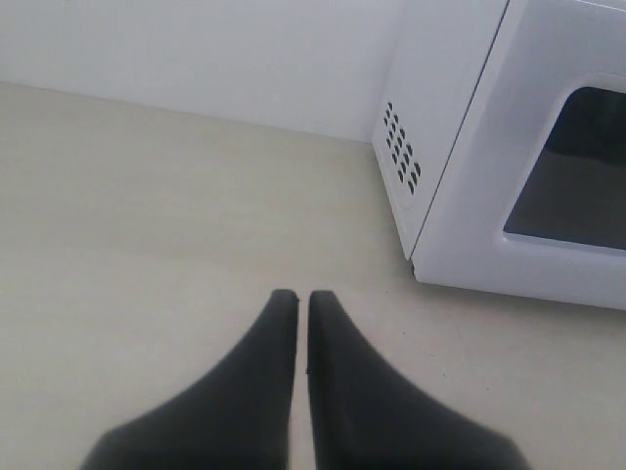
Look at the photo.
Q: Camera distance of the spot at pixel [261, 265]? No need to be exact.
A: About 17 inches.
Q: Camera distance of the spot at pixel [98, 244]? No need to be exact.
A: About 16 inches.
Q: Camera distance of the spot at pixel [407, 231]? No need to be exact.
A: About 18 inches.
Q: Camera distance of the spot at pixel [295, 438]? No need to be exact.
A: About 12 inches.
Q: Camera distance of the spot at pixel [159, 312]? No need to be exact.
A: About 14 inches.
